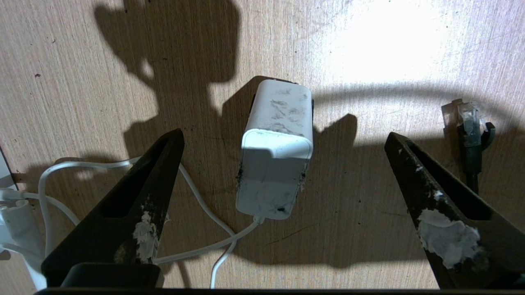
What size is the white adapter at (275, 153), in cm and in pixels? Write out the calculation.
Real size ≈ 6.5 cm
Endpoints: (264, 217), (288, 82)
Size in pixels = √((288 - 264)² + (217 - 82)²) = 137 px
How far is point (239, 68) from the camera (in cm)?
14.7
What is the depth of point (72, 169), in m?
0.18
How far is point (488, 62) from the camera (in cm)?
14.0
